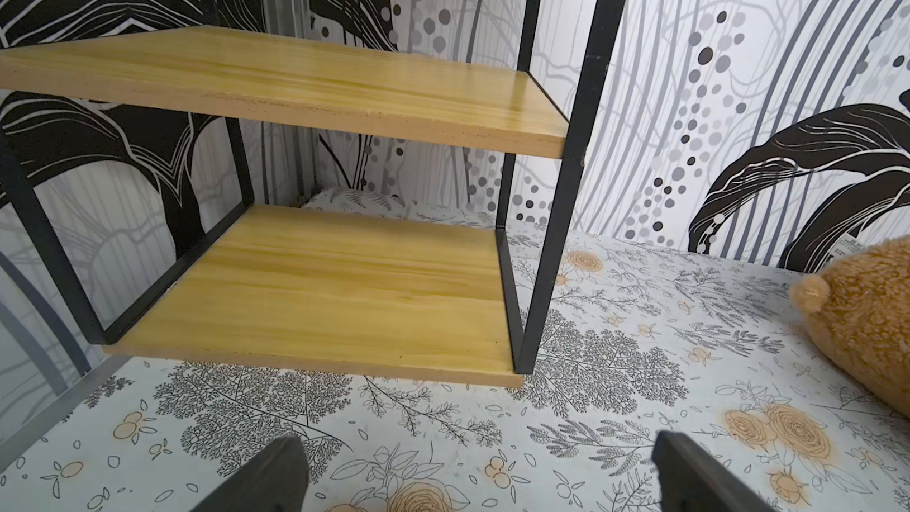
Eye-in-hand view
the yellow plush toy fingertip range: 375 millimetres
